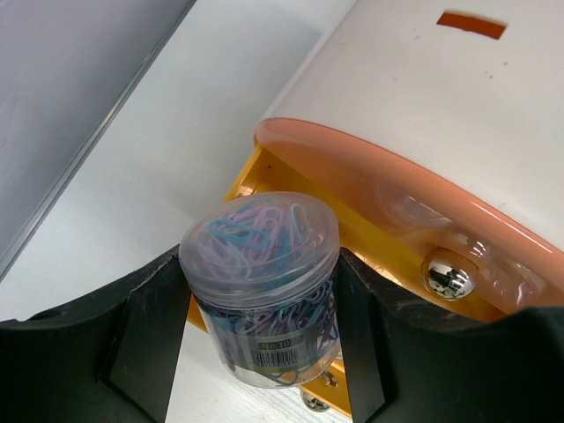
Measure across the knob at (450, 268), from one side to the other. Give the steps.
Actual span ≈ 2.0 cm
Edges: (438, 295), (458, 254)
Span in pixels = √((458 − 438)² + (295 − 254)²) = 46 px
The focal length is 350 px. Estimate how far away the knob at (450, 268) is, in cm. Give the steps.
Distance from the camera = focal length × actual span / span in pixels = 350 × 2.0 / 46 = 15.2 cm
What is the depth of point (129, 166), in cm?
35.5
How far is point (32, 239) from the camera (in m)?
0.349
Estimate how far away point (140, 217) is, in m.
0.352
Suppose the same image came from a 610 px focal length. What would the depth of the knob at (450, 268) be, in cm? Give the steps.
Distance from the camera = focal length × actual span / span in pixels = 610 × 2.0 / 46 = 26.5 cm
